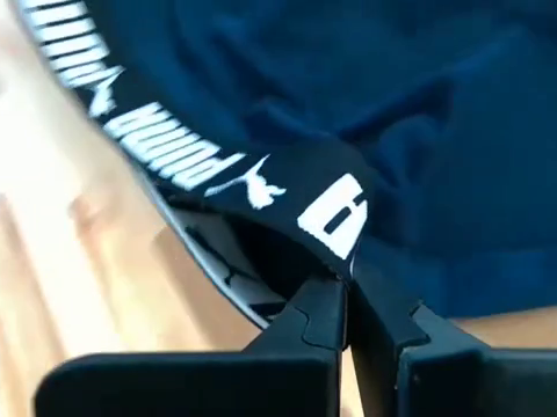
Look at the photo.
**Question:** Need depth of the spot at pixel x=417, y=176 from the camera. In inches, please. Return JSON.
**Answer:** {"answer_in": 5.9}

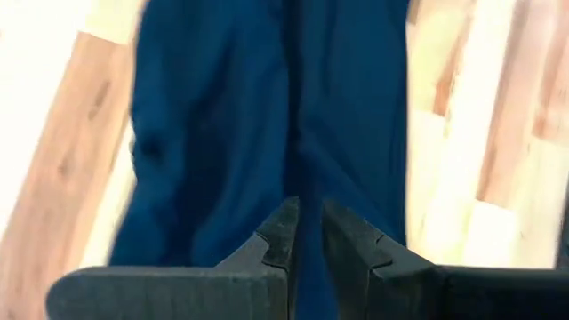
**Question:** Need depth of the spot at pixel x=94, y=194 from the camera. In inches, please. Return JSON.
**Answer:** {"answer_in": 6.9}

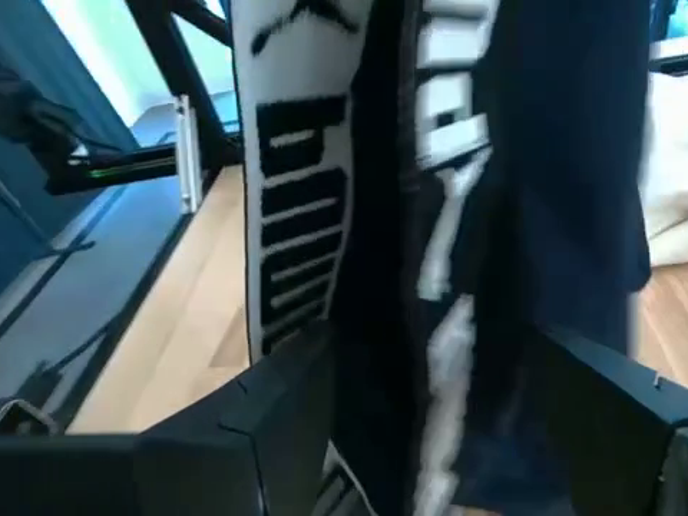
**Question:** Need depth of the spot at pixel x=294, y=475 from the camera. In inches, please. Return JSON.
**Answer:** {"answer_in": 2.9}

